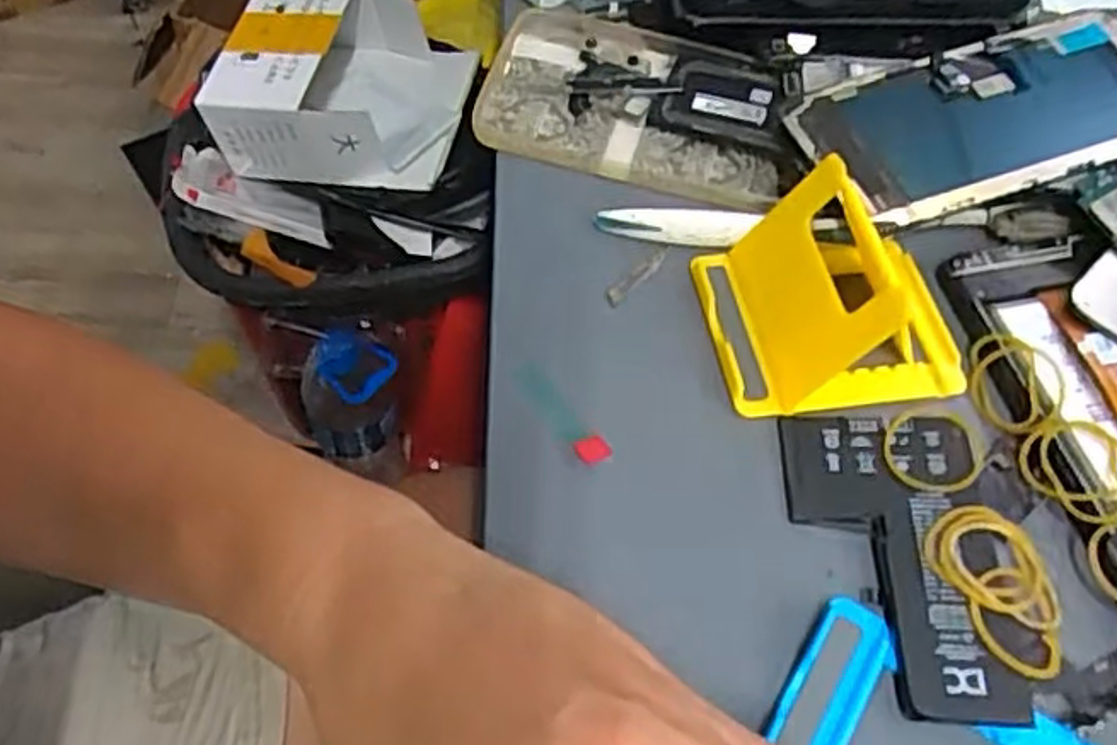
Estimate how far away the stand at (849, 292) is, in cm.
33.3
